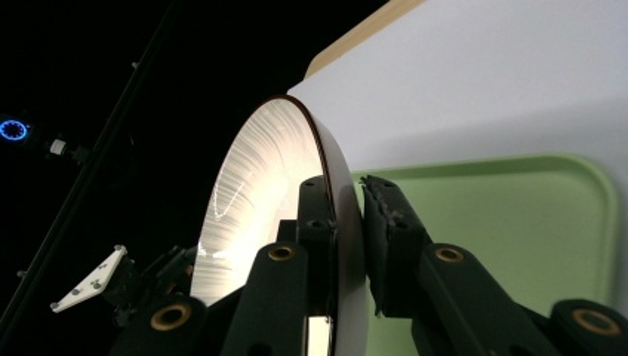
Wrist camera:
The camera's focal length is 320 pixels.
est. distance the spot at pixel (584,58) to the plate @ (259,193) ... 217 millimetres
closer: the spot at pixel (446,195) or the spot at pixel (347,134) ... the spot at pixel (446,195)
the spot at pixel (258,129) depth ... 186 millimetres
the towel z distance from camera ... not in frame
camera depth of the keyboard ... not in this picture
